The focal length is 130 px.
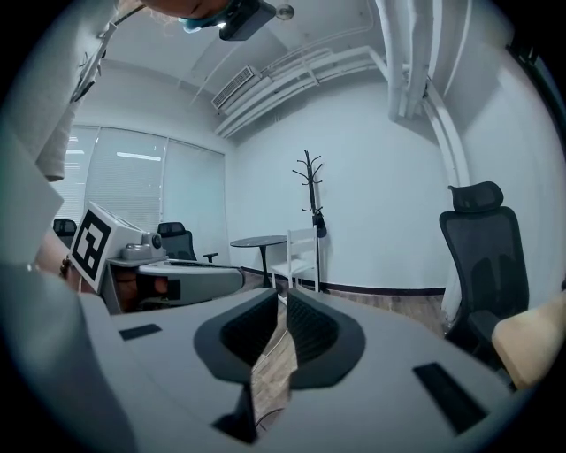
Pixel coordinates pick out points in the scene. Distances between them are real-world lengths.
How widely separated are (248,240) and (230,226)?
3.064 ft

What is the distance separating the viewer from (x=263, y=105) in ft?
5.414

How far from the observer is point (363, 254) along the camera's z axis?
53.30 inches

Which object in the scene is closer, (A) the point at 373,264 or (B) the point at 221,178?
(A) the point at 373,264

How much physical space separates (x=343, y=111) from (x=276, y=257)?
227.9cm

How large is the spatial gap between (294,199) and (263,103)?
1.564 m

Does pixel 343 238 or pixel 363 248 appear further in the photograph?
pixel 343 238

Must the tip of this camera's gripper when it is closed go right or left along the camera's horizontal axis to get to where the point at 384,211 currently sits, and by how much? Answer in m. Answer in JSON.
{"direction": "right", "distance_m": 1.082}

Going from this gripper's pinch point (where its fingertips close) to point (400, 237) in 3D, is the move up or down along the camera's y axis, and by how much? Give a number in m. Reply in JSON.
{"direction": "down", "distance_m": 0.102}

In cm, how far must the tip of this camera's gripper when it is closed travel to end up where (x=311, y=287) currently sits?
182.8

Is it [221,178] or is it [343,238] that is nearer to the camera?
[343,238]

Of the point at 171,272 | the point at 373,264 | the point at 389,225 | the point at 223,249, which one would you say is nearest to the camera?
the point at 171,272

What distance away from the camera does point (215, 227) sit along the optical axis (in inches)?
88.06

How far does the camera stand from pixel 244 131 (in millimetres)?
2419

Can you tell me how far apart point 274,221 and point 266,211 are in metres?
0.216

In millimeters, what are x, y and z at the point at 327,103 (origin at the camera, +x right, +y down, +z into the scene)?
(631, -1643, 1440)

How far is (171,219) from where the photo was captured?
162.4 cm

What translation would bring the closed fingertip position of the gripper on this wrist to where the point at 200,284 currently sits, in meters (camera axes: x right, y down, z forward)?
(-0.069, 0.005, 0.001)

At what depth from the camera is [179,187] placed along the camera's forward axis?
172.3 centimetres

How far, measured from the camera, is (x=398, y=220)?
1.126 metres

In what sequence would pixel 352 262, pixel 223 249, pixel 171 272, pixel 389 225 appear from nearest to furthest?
pixel 171 272 → pixel 389 225 → pixel 352 262 → pixel 223 249

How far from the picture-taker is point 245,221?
7.813 ft

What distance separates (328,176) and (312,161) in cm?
26.9

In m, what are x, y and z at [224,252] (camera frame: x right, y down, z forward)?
(-1.081, 0.561, 2.359)

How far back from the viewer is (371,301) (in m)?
1.170

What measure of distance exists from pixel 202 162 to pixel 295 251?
7.115 ft

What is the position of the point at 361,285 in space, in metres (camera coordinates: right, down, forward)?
(0.940, 0.745, 1.371)
